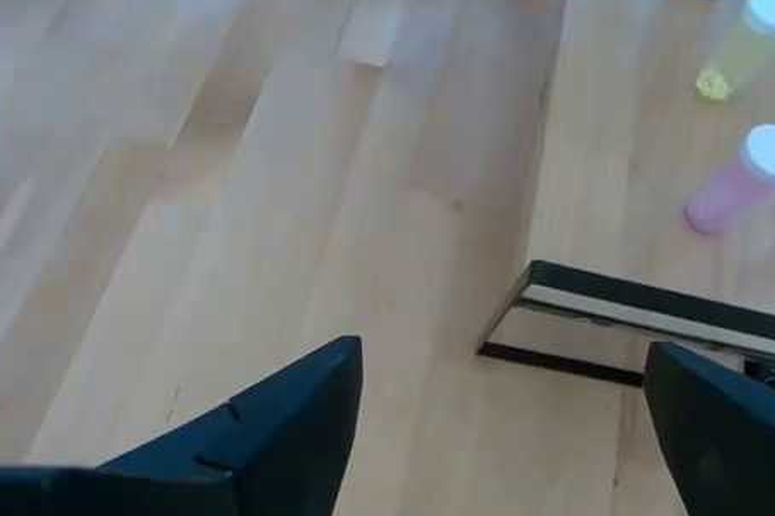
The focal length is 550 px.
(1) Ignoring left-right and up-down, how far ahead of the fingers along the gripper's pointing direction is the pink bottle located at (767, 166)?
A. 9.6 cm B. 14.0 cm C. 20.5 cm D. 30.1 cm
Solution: B.
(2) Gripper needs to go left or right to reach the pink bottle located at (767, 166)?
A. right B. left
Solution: A.
